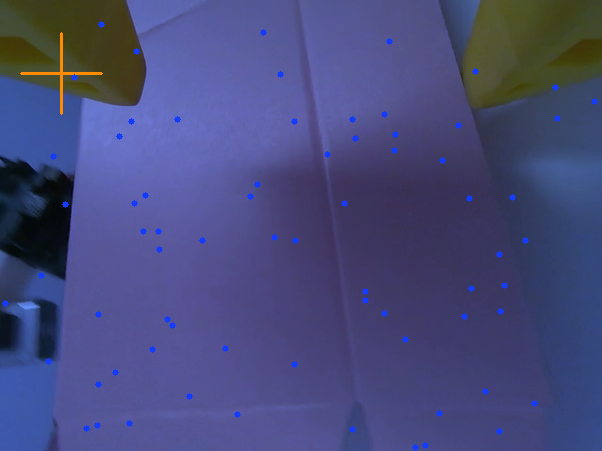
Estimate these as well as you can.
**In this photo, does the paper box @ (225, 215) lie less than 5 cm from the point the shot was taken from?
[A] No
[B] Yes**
[A] No

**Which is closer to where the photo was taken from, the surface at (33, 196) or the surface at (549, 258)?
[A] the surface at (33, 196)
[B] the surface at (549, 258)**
[B] the surface at (549, 258)

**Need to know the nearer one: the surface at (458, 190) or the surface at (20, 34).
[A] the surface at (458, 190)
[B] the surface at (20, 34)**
[B] the surface at (20, 34)

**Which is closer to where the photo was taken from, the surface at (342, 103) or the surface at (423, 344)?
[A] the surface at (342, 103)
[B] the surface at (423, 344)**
[B] the surface at (423, 344)

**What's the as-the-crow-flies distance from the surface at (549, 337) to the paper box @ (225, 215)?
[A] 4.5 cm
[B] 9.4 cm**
[B] 9.4 cm

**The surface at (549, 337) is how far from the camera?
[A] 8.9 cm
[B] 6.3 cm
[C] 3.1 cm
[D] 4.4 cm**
[A] 8.9 cm

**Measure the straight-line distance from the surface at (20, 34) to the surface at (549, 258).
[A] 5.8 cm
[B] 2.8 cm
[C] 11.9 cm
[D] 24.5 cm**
[C] 11.9 cm

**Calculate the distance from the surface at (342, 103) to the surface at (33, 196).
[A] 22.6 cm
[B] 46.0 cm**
[A] 22.6 cm

